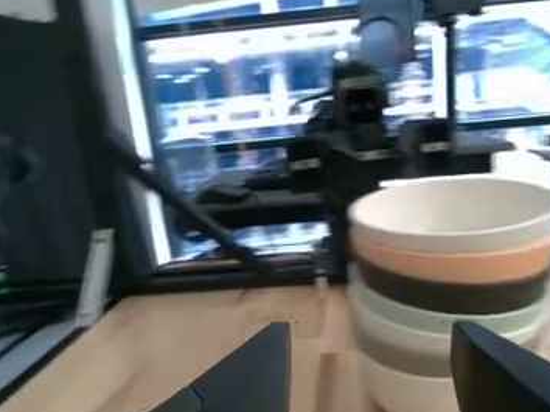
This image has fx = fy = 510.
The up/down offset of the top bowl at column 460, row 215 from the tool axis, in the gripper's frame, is 2.5 inches down.
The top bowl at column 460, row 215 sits 13.3 inches from the gripper's fingertips.
